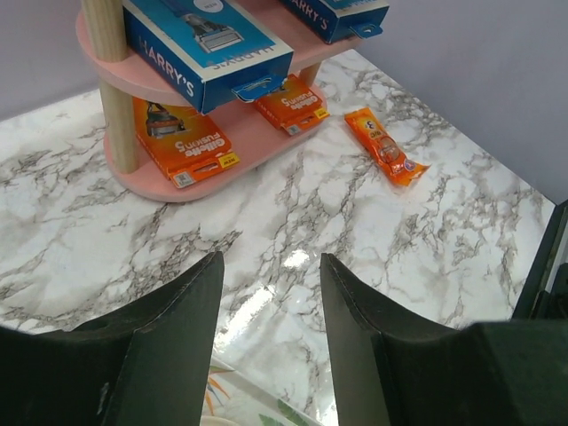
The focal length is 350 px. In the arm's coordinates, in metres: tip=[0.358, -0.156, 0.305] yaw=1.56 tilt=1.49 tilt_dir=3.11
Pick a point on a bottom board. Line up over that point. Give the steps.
Bottom board: at (257, 141)
Spot straight below the gripper: (215, 381)
Offset right in the image: about 0.022 m
Offset up in the image: about 0.333 m
Image right, in the arm's axes = (cos(yaw), sin(yaw)) = (cos(1.56), sin(1.56)) = (0.011, 1.000)
Image up, in the arm's axes = (-sin(yaw), cos(yaw)) = (-1.000, 0.011)
Move = offset right * image right + offset up * image up = 0.022 * (0.011, 1.000) + 0.333 * (-1.000, 0.011) = (-0.333, 0.026) m
Target = tip + move = (0.358, -0.156) + (-0.333, 0.026) = (0.025, -0.130) m
Length of the move = sqrt((-0.333)^2 + 0.026^2) = 0.334 m
Already lined up (within 0.02 m)? 0.334 >= 0.02, so no
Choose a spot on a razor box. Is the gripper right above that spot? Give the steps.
Razor box: at (335, 19)
Spot straight below the gripper: (215, 381)
Offset right in the image: about 0.077 m
Offset up in the image: about 0.346 m
Image right, in the arm's axes = (cos(yaw), sin(yaw)) = (cos(1.56), sin(1.56)) = (0.011, 1.000)
Image up, in the arm's axes = (-sin(yaw), cos(yaw)) = (-1.000, 0.011)
Move = offset right * image right + offset up * image up = 0.077 * (0.011, 1.000) + 0.346 * (-1.000, 0.011) = (-0.345, 0.081) m
Target = tip + move = (0.358, -0.156) + (-0.345, 0.081) = (0.013, -0.075) m
Length of the move = sqrt((-0.345)^2 + 0.081^2) = 0.354 m
Lined up (within 0.02 m)? 0.354 >= 0.02, so no
